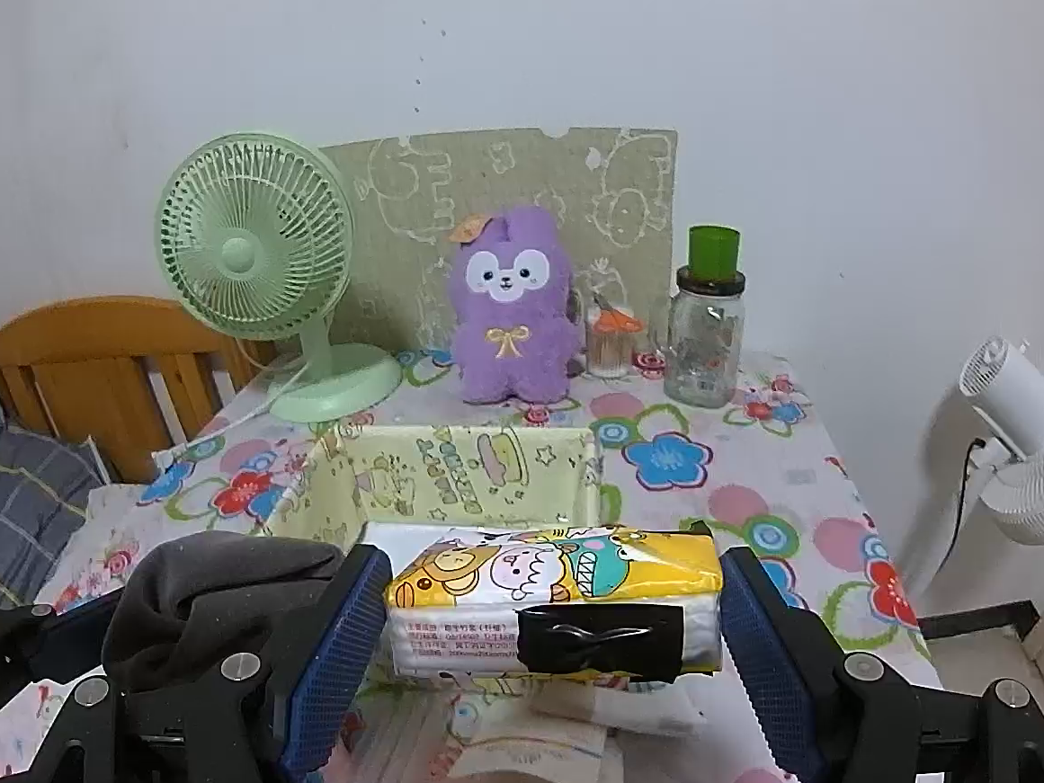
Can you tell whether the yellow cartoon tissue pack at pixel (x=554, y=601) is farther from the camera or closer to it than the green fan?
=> Closer.
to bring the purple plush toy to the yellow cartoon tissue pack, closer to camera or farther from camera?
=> Closer.
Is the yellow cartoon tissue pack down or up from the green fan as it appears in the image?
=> Down.
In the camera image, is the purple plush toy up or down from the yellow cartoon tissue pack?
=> Up.
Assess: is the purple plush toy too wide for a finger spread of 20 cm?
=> No.
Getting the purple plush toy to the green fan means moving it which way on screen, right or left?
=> Left.
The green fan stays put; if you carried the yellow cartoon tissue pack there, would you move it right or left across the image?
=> Left.
